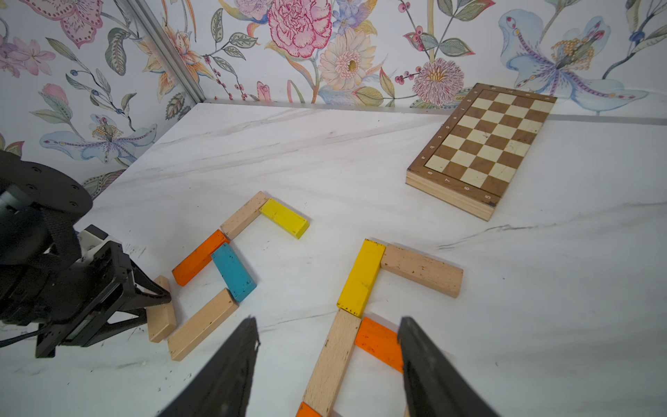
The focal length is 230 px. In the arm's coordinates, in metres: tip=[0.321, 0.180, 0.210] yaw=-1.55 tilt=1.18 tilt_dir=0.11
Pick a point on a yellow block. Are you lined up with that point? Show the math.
Yellow block: pixel (357, 288)
Spot straight below the gripper: (368, 383)
Error right in the image ≈ -0.002 m
Error up in the image ≈ 0.085 m
Image right, in the arm's axes = (cos(yaw), sin(yaw)) = (cos(-1.55), sin(-1.55)) = (0.021, -1.000)
Image up, in the arm's axes = (-sin(yaw), cos(yaw)) = (1.000, 0.021)
Move = error right × image right + error up × image up = -0.002 × (0.021, -1.000) + 0.085 × (1.000, 0.021) = (0.085, 0.004) m
Target = tip + move = (0.321, 0.180) + (0.085, 0.004) = (0.406, 0.184) m
Distance to move = √(0.085² + 0.004²) = 0.085 m
Lined up (within 0.02 m)? 0.085 ≥ 0.02, so no
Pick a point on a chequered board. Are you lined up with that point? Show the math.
Chequered board: pixel (476, 151)
Spot straight below the gripper: (368, 383)
Error right in the image ≈ 0.189 m
Error up in the image ≈ 0.252 m
Image right, in the arm's axes = (cos(yaw), sin(yaw)) = (cos(-1.55), sin(-1.55)) = (0.021, -1.000)
Image up, in the arm's axes = (-sin(yaw), cos(yaw)) = (1.000, 0.021)
Move = error right × image right + error up × image up = 0.189 × (0.021, -1.000) + 0.252 × (1.000, 0.021) = (0.256, -0.184) m
Target = tip + move = (0.321, 0.180) + (0.256, -0.184) = (0.577, -0.004) m
Distance to move = √(0.256² + (-0.184)²) = 0.315 m
Lined up (within 0.02 m)? 0.315 ≥ 0.02, so no
